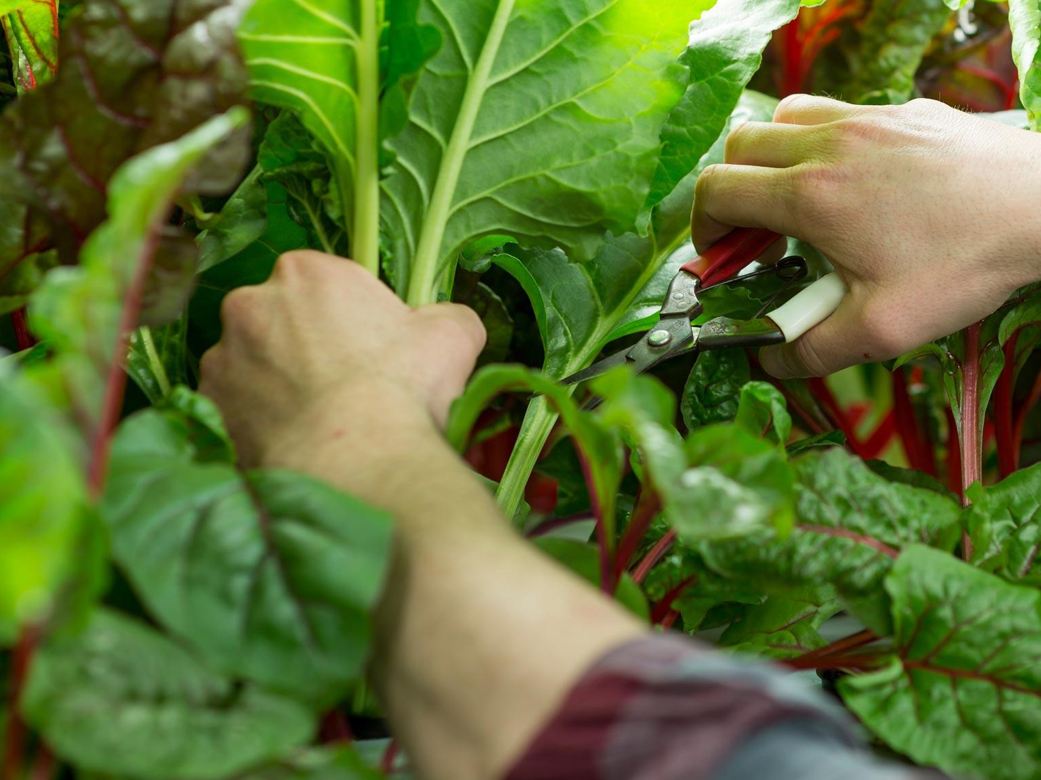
The estimated depth of pixel x=190, y=689 from the camera is 0.344 m.
The camera sees the pair of scissors at x=722, y=329 at a depth of 0.520 m.
Pixel x=101, y=120 is at a depth of 0.408 m.
The z-distance from the camera to pixel x=522, y=112 is 0.488 m.
The distance from the camera to pixel x=372, y=132 is 0.466 m.
The straight-line distance between the pair of scissors at x=722, y=329 and pixel x=372, y=132 is 0.125 m.
Going straight from pixel x=101, y=120 to pixel x=522, y=112 covers 0.124 m.
